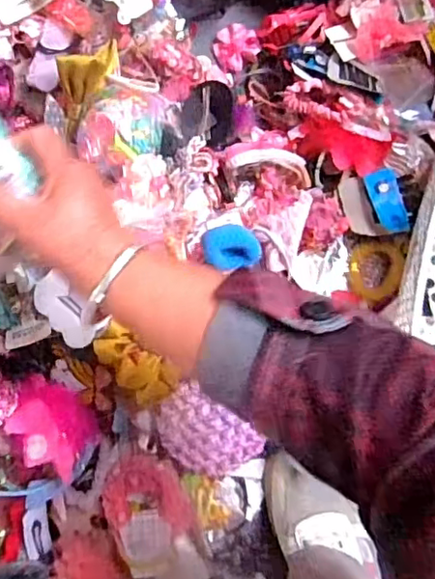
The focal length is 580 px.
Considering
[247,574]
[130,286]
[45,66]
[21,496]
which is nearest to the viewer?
[130,286]

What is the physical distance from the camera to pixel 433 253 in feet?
1.903

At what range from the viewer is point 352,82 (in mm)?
575

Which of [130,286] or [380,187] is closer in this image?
[130,286]

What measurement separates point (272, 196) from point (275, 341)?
0.895ft

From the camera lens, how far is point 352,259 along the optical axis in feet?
1.958

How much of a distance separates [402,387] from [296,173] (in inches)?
11.63

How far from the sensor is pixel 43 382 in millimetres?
525

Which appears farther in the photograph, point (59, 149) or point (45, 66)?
point (45, 66)

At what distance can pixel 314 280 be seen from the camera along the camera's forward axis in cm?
59.8

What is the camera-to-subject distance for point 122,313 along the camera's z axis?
0.352 meters

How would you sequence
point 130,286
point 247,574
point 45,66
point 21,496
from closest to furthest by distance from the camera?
1. point 130,286
2. point 45,66
3. point 21,496
4. point 247,574

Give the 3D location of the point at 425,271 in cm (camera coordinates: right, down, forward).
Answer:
(19.4, -2.1, 57.7)

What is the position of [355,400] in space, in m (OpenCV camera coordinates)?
(0.068, 0.054, 0.320)

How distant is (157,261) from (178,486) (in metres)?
0.293

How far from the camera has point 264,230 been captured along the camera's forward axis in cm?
55.2

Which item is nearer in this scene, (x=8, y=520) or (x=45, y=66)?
(x=45, y=66)

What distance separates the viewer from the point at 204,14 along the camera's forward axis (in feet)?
2.032

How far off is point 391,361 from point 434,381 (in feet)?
0.070

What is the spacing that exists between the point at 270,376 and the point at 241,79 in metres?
0.400

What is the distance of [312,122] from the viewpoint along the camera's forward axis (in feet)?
1.879

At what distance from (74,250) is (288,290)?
13.0cm

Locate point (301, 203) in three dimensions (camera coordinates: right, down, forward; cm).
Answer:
(8.2, -8.8, 58.2)
